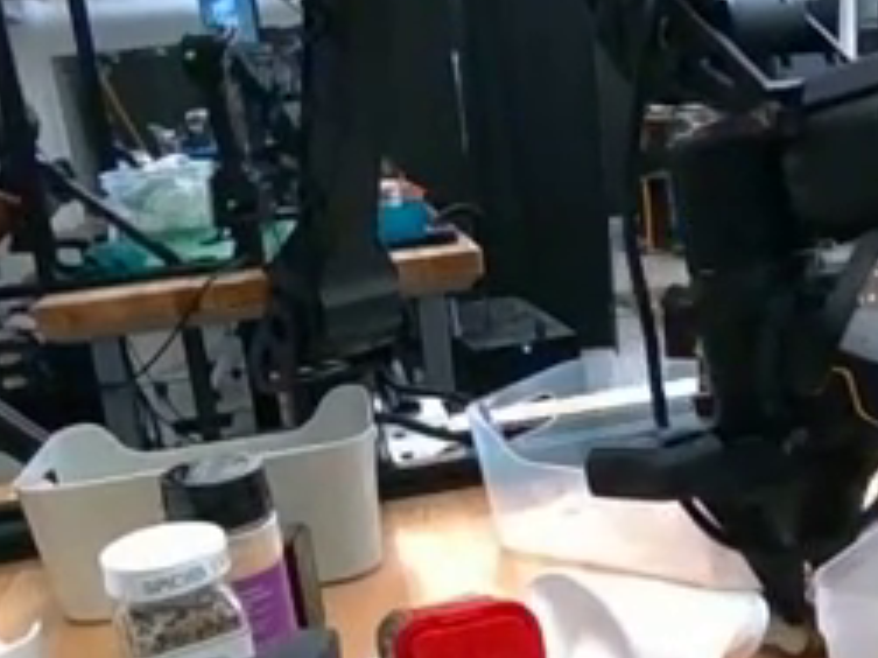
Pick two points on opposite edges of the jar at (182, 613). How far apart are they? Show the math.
Physical span: about 4.1 cm
Edges: (119, 630), (234, 600)
Span in the image = sqrt((234 - 119)^2 + (630 - 600)^2) = 119 px
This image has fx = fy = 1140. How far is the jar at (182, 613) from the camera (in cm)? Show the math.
Depth = focal length * physical span / span in the image = 1140 * 4.1 / 119 = 39.3 cm
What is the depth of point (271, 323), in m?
0.720
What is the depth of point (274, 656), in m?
0.096
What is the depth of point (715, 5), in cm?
44.3
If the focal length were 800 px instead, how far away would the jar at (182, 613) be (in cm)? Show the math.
Depth = focal length * physical span / span in the image = 800 * 4.1 / 119 = 27.6 cm
